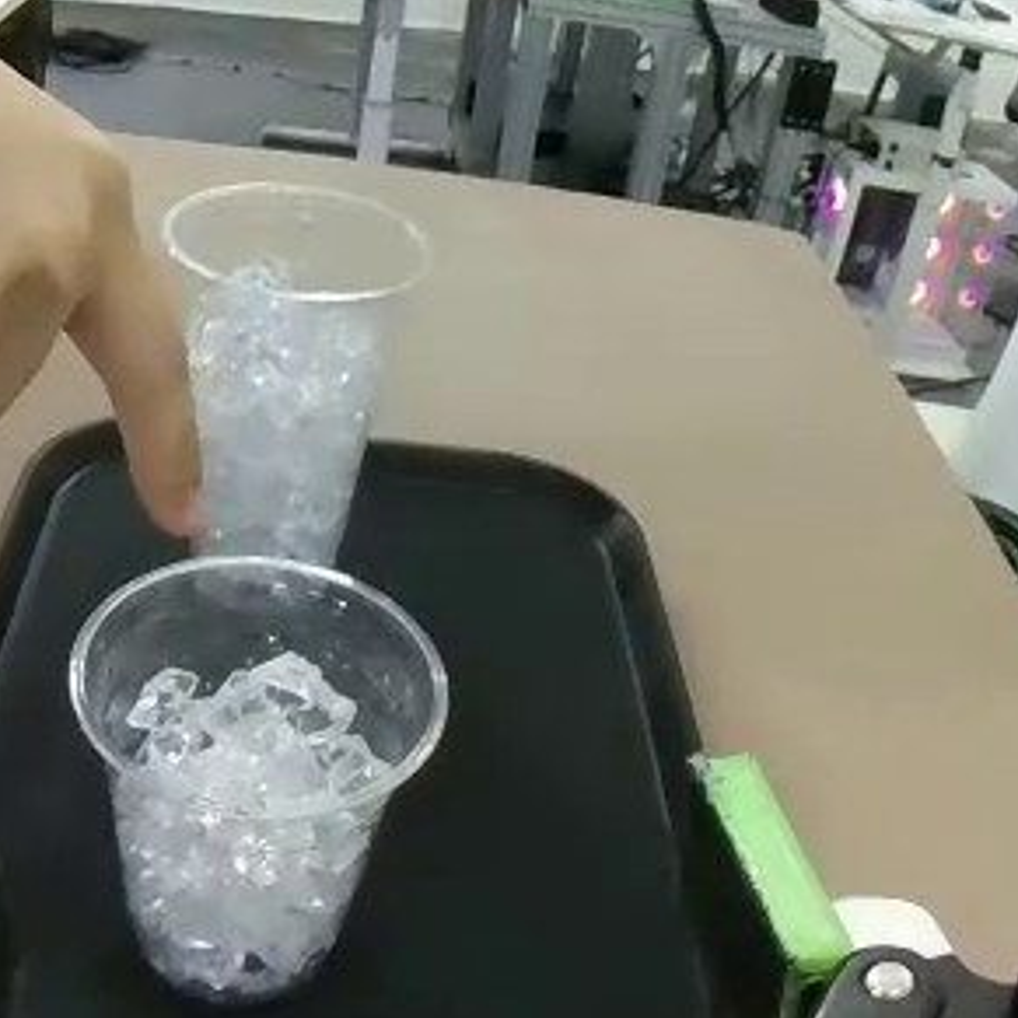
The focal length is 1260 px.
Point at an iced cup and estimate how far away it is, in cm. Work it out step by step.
Position in the image: (257, 694)
Opposite edges: (223, 560), (328, 945)
Size in pixels = √((328 − 223)² + (945 − 560)²) = 399 px
Real size ≈ 11.2 cm
Depth = focal length × real size ÷ size in pixels = 1260 × 11.2 ÷ 399 = 35.4 cm
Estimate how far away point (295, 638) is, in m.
0.342
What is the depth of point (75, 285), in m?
0.239
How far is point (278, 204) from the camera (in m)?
0.455
